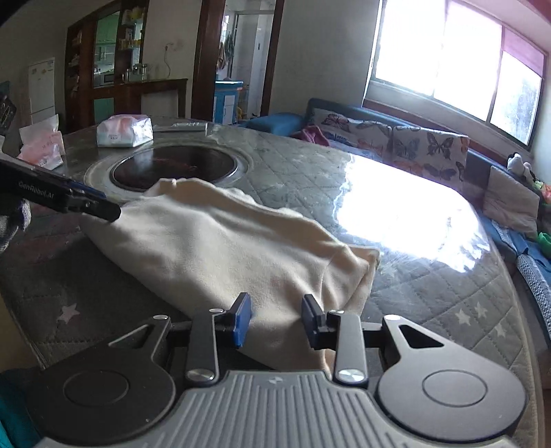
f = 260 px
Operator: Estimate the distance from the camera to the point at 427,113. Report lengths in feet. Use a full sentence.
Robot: The range from the camera to the point at 427,113 is 6.7 feet.
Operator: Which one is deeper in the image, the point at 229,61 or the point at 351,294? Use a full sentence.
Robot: Of the point at 351,294 and the point at 229,61, the one sitting further away is the point at 229,61.
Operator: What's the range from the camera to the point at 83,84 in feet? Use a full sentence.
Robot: The depth of the point at 83,84 is 9.0 feet.
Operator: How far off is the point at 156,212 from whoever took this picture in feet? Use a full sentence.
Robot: The camera sees the point at 156,212 at a depth of 0.8 feet.
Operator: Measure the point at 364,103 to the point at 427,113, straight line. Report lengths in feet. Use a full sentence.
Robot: The point at 364,103 and the point at 427,113 sit about 2.5 feet from each other.
